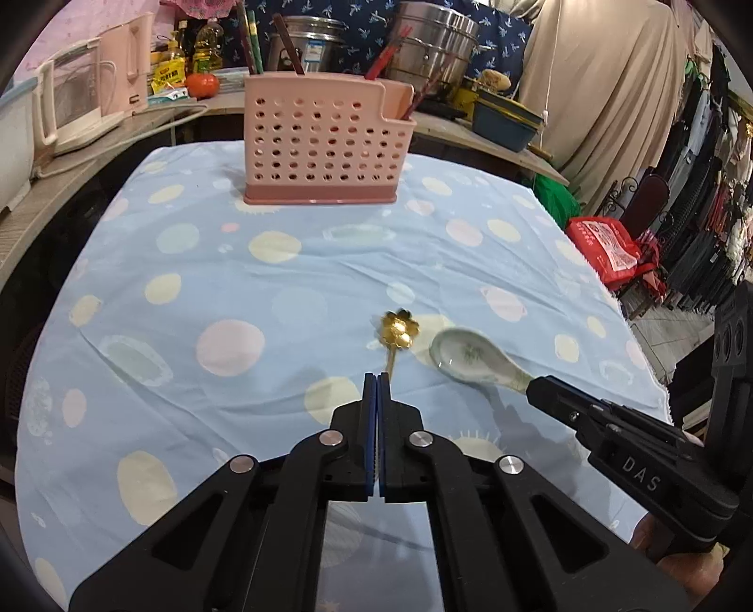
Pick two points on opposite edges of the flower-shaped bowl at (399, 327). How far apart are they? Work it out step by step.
True size ≈ 2.5 cm
Edge pixels: (376, 331), (405, 349)
Size in pixels = √((405 − 376)² + (349 − 331)²) = 34 px
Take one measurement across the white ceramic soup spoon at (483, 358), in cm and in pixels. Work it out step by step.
True size ≈ 3.3 cm
Edge pixels: (470, 384), (492, 342)
Size in pixels = √((492 − 470)² + (384 − 342)²) = 47 px
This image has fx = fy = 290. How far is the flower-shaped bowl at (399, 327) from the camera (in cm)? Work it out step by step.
Distance from the camera = focal length × true size ÷ size in pixels = 290 × 2.5 ÷ 34 = 21.3 cm
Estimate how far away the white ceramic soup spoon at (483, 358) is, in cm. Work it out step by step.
Distance from the camera = focal length × true size ÷ size in pixels = 290 × 3.3 ÷ 47 = 20.4 cm
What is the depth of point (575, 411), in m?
0.118
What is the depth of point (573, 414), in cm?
11.9
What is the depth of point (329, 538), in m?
0.116
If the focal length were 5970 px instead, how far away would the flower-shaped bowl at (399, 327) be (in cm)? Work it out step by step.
Distance from the camera = focal length × true size ÷ size in pixels = 5970 × 2.5 ÷ 34 = 439.0 cm
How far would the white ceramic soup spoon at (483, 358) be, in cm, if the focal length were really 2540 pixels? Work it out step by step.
Distance from the camera = focal length × true size ÷ size in pixels = 2540 × 3.3 ÷ 47 = 178.3 cm
